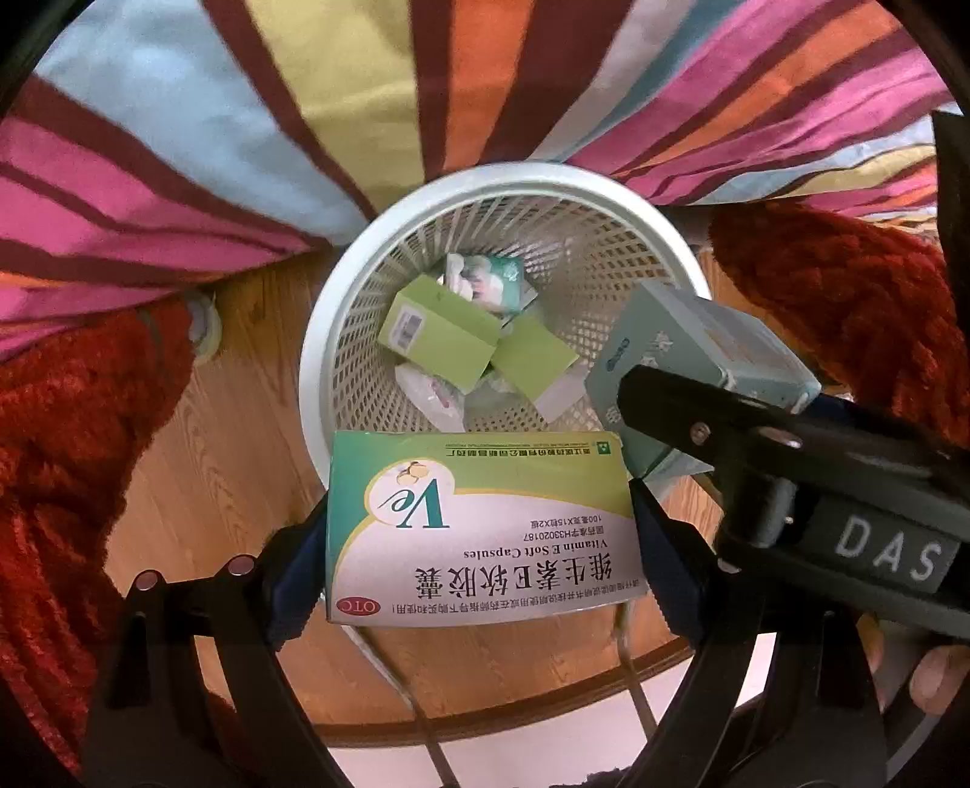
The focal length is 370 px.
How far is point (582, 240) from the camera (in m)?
0.234
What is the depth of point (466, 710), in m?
0.617
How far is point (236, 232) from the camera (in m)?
0.124
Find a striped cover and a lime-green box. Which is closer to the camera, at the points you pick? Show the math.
Striped cover: pixel (227, 168), depth ~ 7.4 cm
Lime-green box: pixel (432, 327), depth ~ 27.3 cm
Comparison: 7.4 < 27.3
Closer: striped cover
